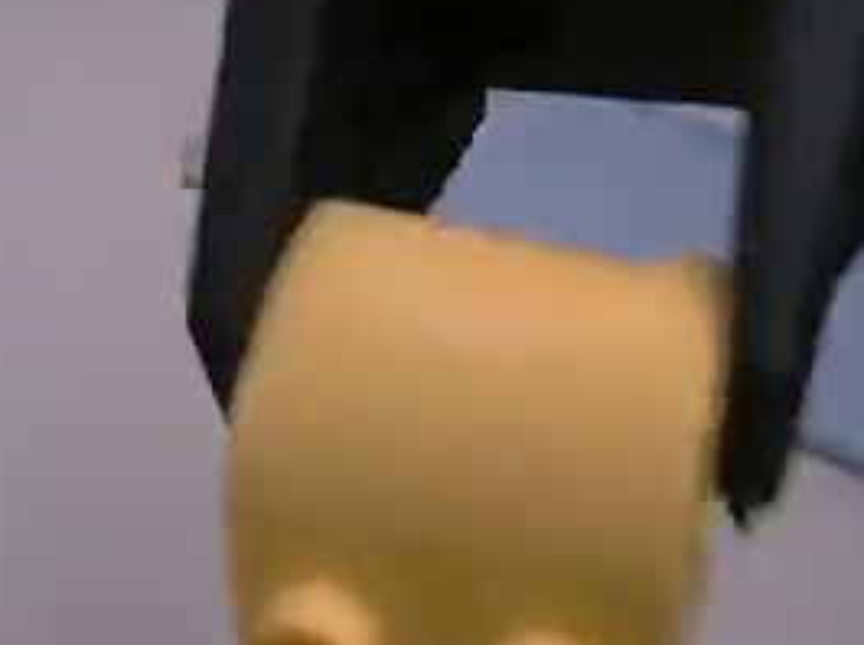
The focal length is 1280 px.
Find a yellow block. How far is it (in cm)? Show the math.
Location: (467, 493)
Endpoints: (229, 532), (696, 608)
Span in pixels = sqrt((696 - 229)**2 + (608 - 532)**2) = 473 px
Physical span ~ 3.0 cm
Depth = focal length * physical span / span in pixels = 1280 * 3.0 / 473 = 8.1 cm
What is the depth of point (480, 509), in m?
0.078
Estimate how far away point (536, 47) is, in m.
0.152
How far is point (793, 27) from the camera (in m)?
0.085
